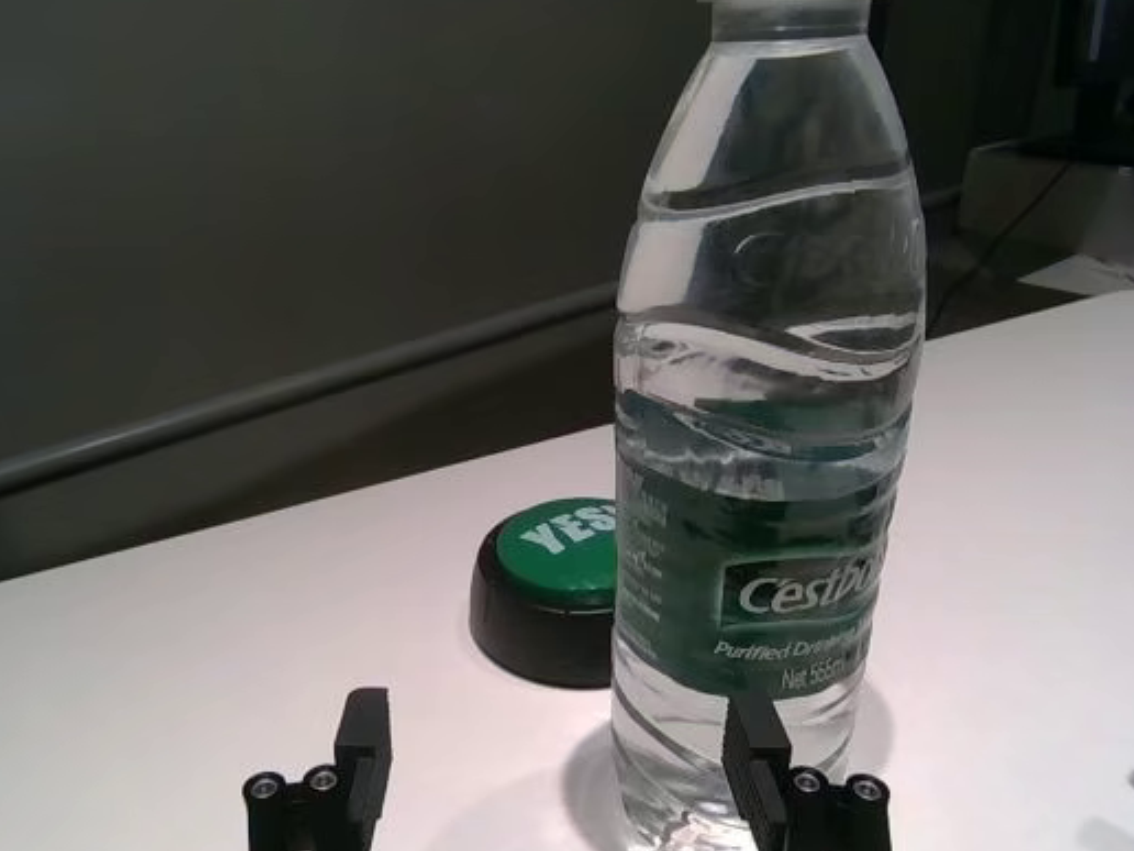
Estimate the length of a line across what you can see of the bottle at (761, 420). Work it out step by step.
Real size ≈ 6.0 cm
Endpoints: (615, 419), (905, 421)
Size in pixels = √((905 − 615)² + (421 − 419)²) = 290 px
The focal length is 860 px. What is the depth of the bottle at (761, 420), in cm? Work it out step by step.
Depth = focal length × real size / size in pixels = 860 × 6.0 / 290 = 17.8 cm
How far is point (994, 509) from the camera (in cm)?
38.8
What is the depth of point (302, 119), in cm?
77.0
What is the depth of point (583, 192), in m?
0.956
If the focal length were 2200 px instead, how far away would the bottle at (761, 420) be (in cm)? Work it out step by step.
Depth = focal length × real size / size in pixels = 2200 × 6.0 / 290 = 45.5 cm
